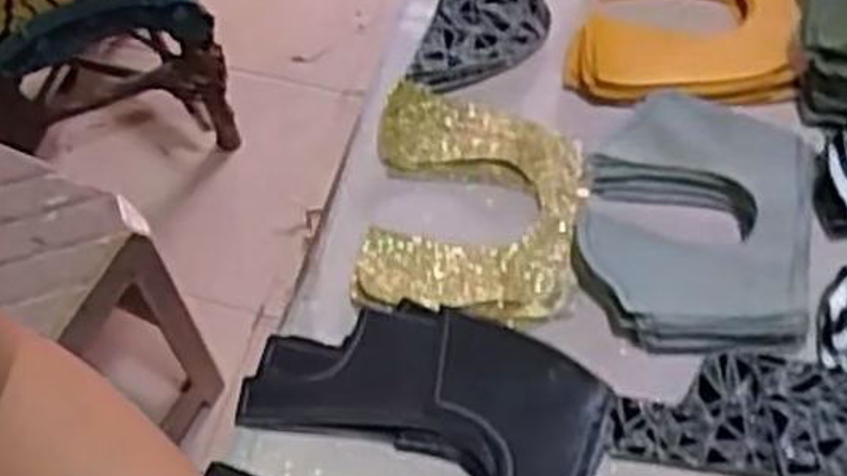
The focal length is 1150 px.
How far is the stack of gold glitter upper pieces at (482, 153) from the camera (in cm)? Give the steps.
Edge pixels: (467, 99), (431, 310)
Actual size ≈ 12.7 cm
Size in pixels = √((467 - 431)² + (310 - 99)²) = 214 px
Distance from the camera = focal length · actual size / size in pixels = 1150 · 12.7 / 214 = 68.2 cm
